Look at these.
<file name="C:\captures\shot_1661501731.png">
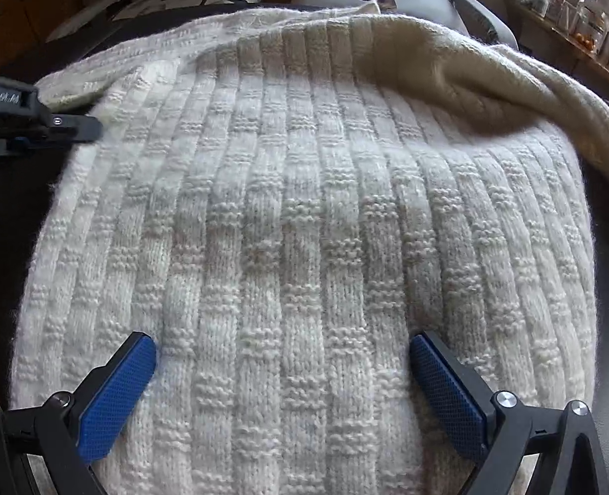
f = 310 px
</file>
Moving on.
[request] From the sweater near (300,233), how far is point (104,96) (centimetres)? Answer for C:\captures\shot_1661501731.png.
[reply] 19.3 cm
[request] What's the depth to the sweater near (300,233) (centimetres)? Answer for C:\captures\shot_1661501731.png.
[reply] 12.7 cm
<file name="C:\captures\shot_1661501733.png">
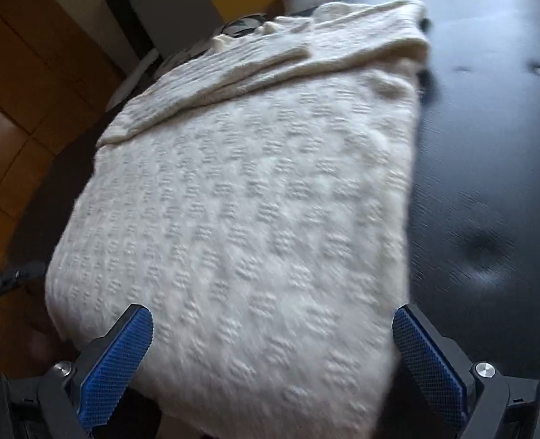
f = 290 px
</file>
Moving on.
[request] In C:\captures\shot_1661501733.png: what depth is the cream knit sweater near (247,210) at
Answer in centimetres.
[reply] 18.9 cm
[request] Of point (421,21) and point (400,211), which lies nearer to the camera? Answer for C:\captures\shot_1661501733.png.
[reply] Point (400,211)
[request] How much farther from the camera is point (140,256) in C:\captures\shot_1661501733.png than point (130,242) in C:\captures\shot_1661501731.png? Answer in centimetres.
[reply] 9.1 cm
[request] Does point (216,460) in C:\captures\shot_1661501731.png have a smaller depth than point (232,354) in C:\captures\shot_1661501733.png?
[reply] Yep
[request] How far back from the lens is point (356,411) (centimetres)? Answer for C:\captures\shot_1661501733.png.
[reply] 10.4 cm
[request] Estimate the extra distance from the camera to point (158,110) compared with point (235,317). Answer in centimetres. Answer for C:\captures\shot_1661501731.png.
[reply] 5.7 cm
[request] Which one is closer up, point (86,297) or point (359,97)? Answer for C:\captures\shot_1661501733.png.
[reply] Point (359,97)
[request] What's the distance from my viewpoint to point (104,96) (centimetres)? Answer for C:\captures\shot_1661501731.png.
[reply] 17.5 cm
